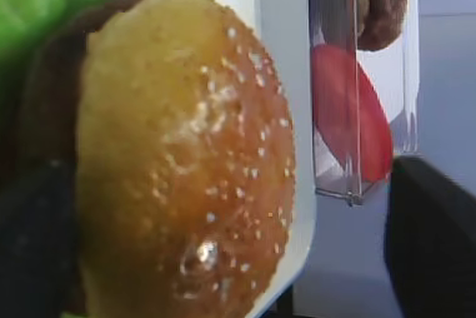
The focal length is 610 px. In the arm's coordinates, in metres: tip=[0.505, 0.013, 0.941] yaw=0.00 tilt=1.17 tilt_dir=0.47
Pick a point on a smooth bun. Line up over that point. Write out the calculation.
Smooth bun: at (184, 144)
Going straight down, the gripper lands at: (231, 225)
Gap right in the picture ≈ -0.012 m
Gap up in the picture ≈ 0.017 m
Picture right, in the arm's axes = (cos(yaw), sin(yaw)) = (cos(0.00), sin(0.00)) = (1.000, 0.000)
Picture up, in the arm's axes = (-sin(yaw), cos(yaw)) = (0.000, 1.000)
Move = gap right × picture right + gap up × picture up = -0.012 × (1.000, 0.000) + 0.017 × (0.000, 1.000) = (-0.012, 0.017) m
Target = tip + move = (0.505, 0.013) + (-0.012, 0.017) = (0.493, 0.030) m
Length of the move = √((-0.012)² + 0.017²) = 0.021 m
Lined up before the move (within 0.02 m)? 0.021 ≥ 0.02, so no
